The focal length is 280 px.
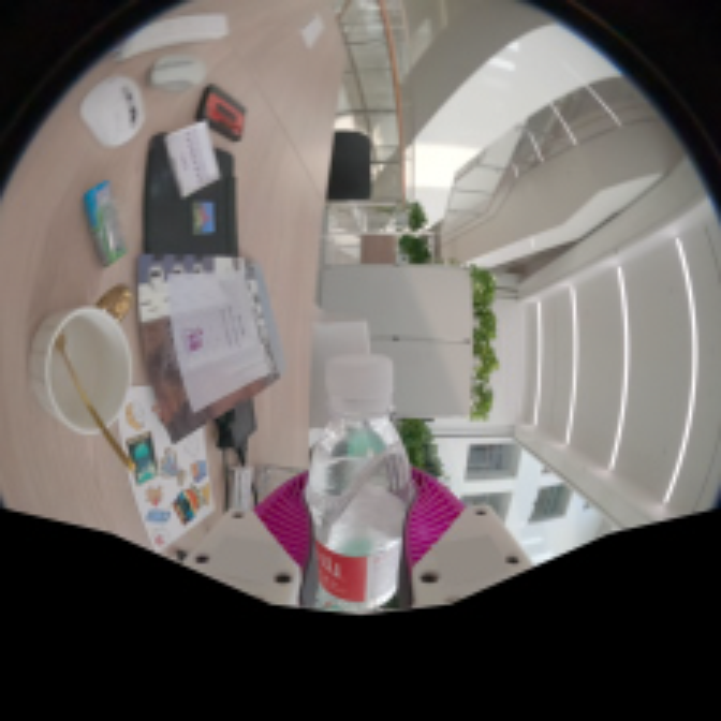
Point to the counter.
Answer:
(56,271)

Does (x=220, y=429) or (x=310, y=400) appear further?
(x=310, y=400)

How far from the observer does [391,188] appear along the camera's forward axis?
377.7 centimetres

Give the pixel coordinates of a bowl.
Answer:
(78,349)

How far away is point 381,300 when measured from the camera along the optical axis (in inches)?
104.83

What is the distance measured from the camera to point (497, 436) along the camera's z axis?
7.196 meters

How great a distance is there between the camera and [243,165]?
14.20 inches

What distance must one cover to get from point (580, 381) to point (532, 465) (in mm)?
2621

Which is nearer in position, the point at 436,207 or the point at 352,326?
the point at 352,326

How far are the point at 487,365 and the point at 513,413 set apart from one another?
19.461 feet

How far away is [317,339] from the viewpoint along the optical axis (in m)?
0.895

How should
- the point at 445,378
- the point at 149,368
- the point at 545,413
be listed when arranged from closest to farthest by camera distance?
the point at 149,368 → the point at 445,378 → the point at 545,413

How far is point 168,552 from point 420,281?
105.95 inches

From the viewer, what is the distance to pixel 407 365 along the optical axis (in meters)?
2.632

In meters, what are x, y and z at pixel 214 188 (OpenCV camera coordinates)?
(-0.204, -0.235, 0.292)

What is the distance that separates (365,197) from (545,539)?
24.474 feet

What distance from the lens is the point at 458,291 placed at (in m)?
2.524

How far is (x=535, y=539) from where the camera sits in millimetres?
4585

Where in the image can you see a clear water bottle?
(358, 516)

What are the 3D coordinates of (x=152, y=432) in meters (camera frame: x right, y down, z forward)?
(-0.231, 0.082, 0.237)
